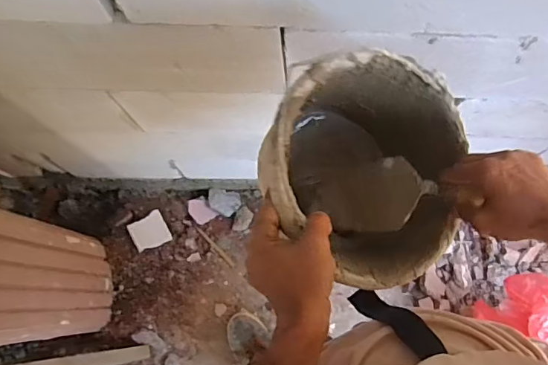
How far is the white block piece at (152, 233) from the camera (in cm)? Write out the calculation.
Endpoints: (132, 242), (166, 222)
Actual span ≈ 10.9 cm
Span in the image = sqrt((166 - 132)^2 + (242 - 222)^2) = 39 px
Focal length ≈ 490 px
Distance from the camera = focal length * actual span / span in the image = 490 * 10.9 / 39 = 136.9 cm
